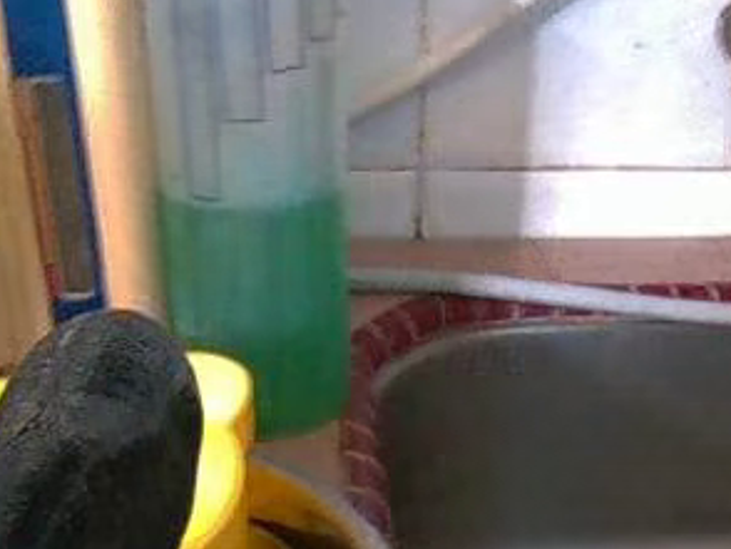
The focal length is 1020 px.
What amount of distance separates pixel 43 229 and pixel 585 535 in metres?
0.30

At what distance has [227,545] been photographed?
0.21 metres

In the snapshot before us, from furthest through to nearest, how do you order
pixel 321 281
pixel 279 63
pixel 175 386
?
pixel 321 281 → pixel 279 63 → pixel 175 386

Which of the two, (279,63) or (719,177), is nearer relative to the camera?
(279,63)

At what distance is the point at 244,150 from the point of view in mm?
306

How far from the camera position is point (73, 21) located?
295mm

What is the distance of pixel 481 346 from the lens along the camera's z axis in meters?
0.45

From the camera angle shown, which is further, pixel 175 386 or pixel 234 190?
pixel 234 190

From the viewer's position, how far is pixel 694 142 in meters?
0.51

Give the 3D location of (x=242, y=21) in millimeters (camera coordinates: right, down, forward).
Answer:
(-34, -71, 291)

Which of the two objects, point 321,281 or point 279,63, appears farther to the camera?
point 321,281

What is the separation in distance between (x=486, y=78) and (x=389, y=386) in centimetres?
16.8

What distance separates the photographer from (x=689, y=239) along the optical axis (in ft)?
1.72

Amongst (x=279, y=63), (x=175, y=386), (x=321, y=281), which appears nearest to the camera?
(x=175, y=386)

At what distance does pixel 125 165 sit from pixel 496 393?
0.21 meters

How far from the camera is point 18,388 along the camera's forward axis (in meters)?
0.09

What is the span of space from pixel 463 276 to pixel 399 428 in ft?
0.26

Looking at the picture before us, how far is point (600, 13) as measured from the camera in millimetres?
484

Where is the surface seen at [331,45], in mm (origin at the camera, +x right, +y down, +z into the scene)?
(-9, -69, 310)

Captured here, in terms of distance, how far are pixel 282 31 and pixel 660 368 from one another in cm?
25.6

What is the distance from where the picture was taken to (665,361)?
0.46 m

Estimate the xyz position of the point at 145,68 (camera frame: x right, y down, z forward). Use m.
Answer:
(-0.064, -0.060, 0.304)

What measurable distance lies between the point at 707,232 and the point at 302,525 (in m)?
0.35
